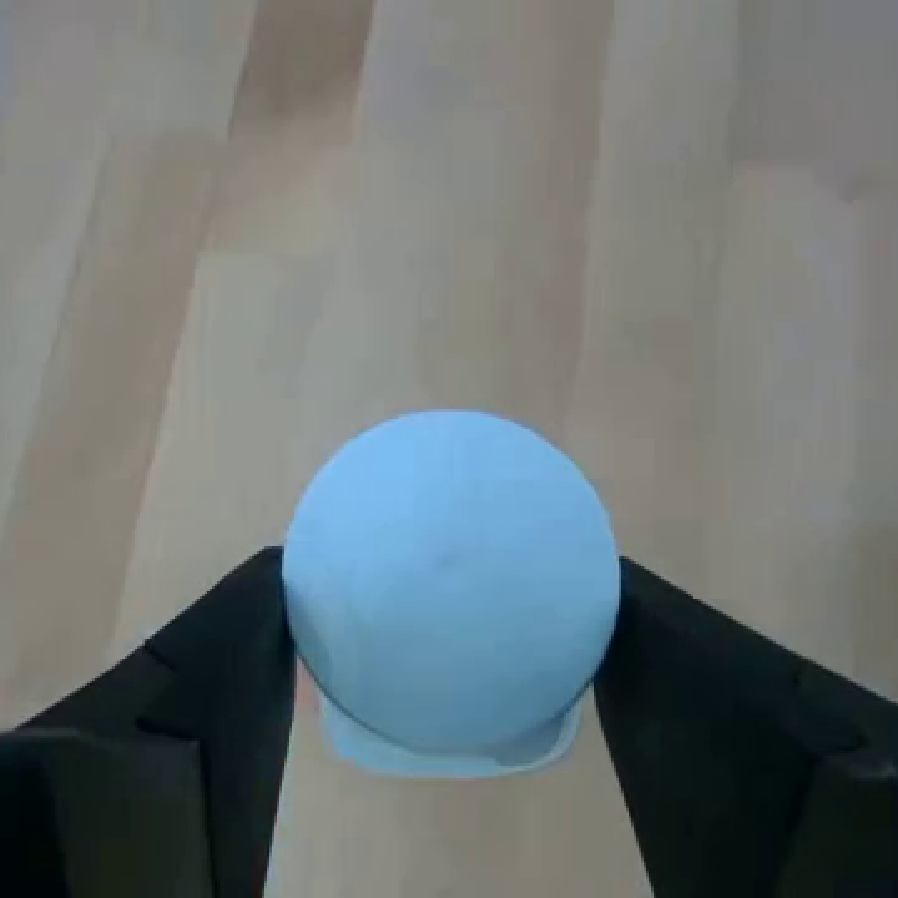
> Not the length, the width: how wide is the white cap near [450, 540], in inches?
Approximately 1.5 in.
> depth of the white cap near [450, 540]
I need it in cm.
9.1 cm, roughly.
